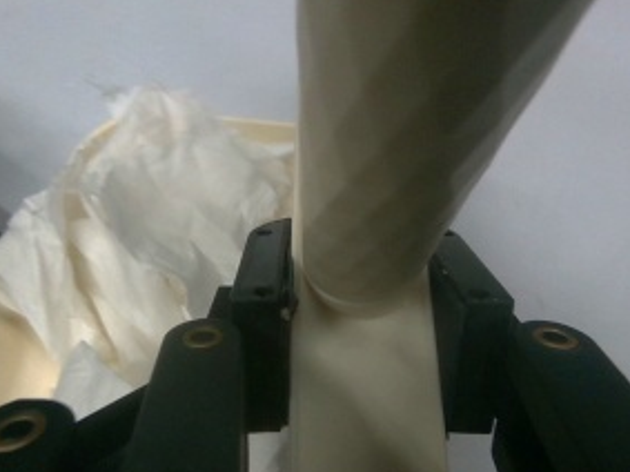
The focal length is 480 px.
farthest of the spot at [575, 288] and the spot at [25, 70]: spot at [25, 70]
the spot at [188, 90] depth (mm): 239
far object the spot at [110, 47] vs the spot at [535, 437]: spot at [110, 47]
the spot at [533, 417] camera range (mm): 63
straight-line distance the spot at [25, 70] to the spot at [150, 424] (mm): 259
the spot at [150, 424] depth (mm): 57
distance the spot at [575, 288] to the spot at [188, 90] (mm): 195
